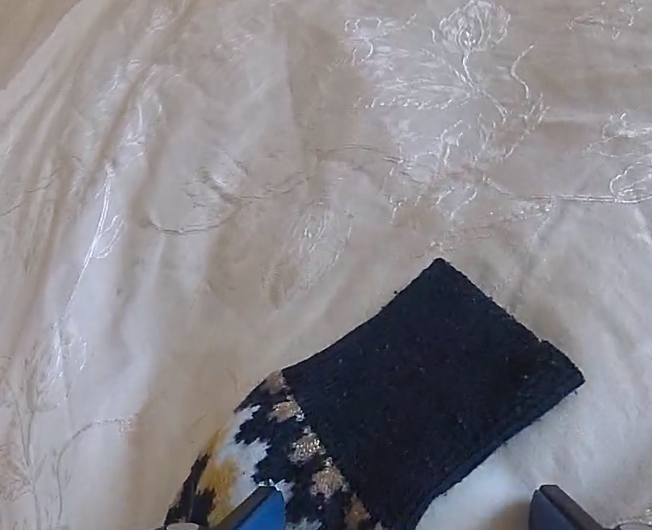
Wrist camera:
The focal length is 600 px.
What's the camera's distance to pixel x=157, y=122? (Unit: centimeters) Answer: The distance between the lens and pixel x=157, y=122 is 43.4 centimeters.
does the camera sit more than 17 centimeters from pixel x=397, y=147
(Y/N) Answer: Y
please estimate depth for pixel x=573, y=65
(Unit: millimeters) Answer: The z-distance from the camera to pixel x=573, y=65 is 259 millimeters.
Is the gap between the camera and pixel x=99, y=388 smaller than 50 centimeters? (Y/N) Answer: Y
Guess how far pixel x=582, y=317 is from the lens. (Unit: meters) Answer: From the lens, pixel x=582, y=317 is about 0.155 meters away.
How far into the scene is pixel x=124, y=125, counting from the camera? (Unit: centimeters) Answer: The distance from the camera to pixel x=124, y=125 is 45.6 centimeters.
